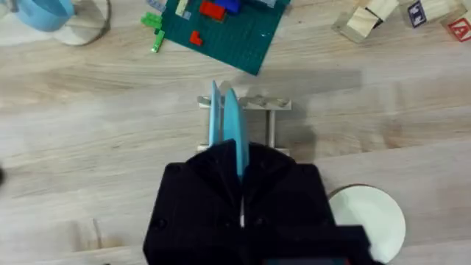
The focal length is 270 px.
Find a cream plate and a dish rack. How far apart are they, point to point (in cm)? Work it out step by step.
Cream plate: at (372, 216), depth ≈ 36.8 cm
Dish rack: at (276, 104), depth ≈ 36.4 cm
Offset across the image ≈ 20.1 cm
Depth offset = 36.8 - 36.4 = 0.4 cm
Total distance = √(offset across the image² + depth offset²) = √(20.1² + 0.4²) = 20.1 cm
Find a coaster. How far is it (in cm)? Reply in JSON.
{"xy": [86, 25], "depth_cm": 38.8}
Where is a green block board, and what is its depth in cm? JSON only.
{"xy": [220, 29], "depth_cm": 38.1}
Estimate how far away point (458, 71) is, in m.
0.365
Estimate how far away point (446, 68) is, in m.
0.366
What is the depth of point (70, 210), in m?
0.400
